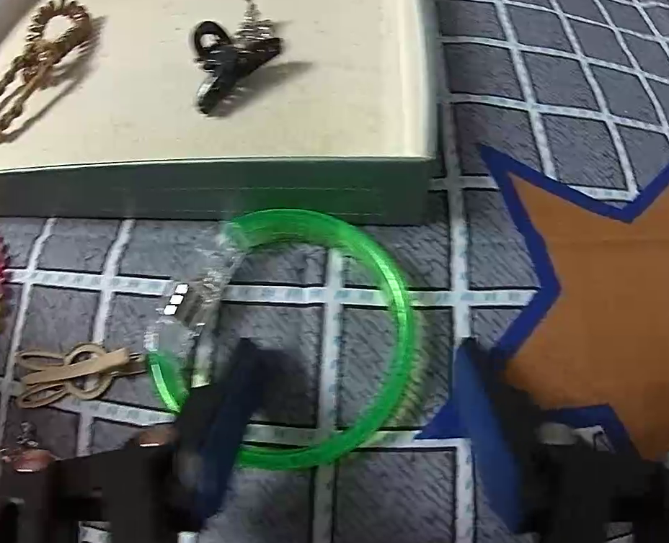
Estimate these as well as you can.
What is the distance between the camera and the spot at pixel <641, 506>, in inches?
2.3 in.
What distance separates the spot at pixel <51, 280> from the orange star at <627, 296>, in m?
Roughly 0.207 m in a straight line.
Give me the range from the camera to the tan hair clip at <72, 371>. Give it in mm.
I'd estimate 125 mm.
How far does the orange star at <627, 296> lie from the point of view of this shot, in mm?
It's 130 mm away.
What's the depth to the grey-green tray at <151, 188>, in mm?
The grey-green tray at <151, 188> sits about 129 mm away.
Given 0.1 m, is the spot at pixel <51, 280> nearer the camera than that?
No.
